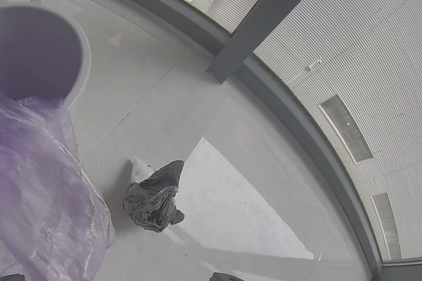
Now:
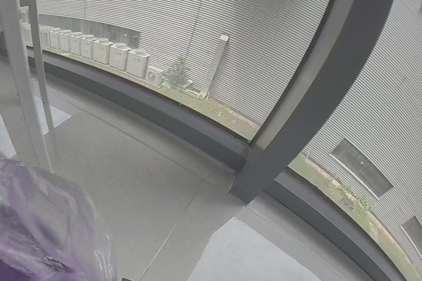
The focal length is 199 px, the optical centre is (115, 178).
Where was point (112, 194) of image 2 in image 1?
[99, 56]
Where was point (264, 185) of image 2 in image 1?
[234, 67]
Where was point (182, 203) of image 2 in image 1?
[162, 70]
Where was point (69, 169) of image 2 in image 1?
hidden
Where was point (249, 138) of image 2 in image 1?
[230, 30]
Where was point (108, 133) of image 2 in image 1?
[98, 11]
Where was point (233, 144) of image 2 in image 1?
[215, 32]
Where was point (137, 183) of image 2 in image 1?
[123, 50]
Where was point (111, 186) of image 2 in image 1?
[98, 50]
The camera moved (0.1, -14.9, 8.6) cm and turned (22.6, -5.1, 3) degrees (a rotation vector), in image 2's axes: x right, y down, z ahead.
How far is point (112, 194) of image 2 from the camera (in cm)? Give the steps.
Match in image 1: (99, 56)
Lens distortion: too large to triangulate
Estimated depth: about 47.1 cm
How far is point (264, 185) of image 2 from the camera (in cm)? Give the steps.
Match in image 1: (234, 67)
Lens distortion: too large to triangulate
Estimated depth: about 39.8 cm
